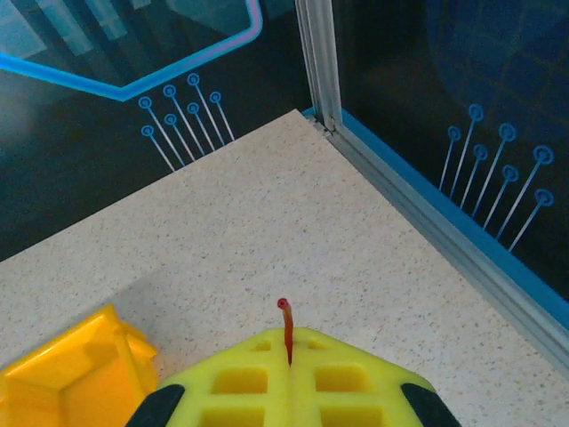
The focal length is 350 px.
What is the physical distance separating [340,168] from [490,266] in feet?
0.739

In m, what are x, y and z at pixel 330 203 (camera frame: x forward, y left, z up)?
(0.466, -0.059, 0.018)

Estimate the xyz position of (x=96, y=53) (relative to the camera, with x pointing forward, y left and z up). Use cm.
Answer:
(40.8, 22.4, 19.3)

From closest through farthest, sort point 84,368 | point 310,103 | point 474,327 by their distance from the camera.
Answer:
point 474,327
point 84,368
point 310,103

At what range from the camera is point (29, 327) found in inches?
17.64

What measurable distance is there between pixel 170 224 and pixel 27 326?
223mm

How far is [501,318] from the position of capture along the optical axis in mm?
341

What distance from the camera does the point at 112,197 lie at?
545 mm

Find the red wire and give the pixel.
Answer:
(286,328)

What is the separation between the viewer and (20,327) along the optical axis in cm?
45.1

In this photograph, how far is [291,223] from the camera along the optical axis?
1.508 feet

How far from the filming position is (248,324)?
392mm

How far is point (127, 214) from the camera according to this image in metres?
0.532

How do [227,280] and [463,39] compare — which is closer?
[463,39]

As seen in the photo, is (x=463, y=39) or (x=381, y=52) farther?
(x=381, y=52)

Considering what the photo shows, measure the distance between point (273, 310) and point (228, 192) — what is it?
0.650 feet

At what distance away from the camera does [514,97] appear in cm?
28.8

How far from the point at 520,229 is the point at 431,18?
0.228m
